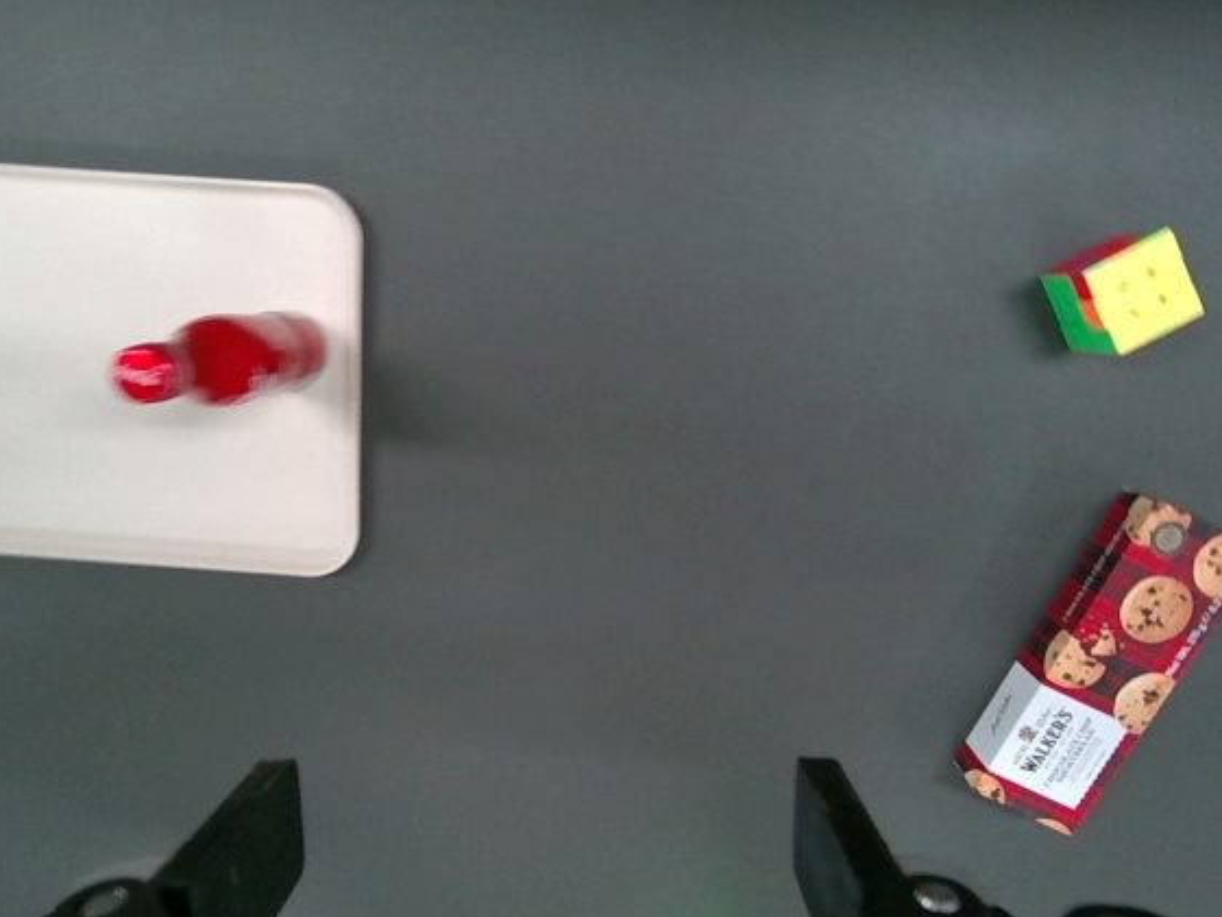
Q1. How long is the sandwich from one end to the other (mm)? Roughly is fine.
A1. no sandwich in this image

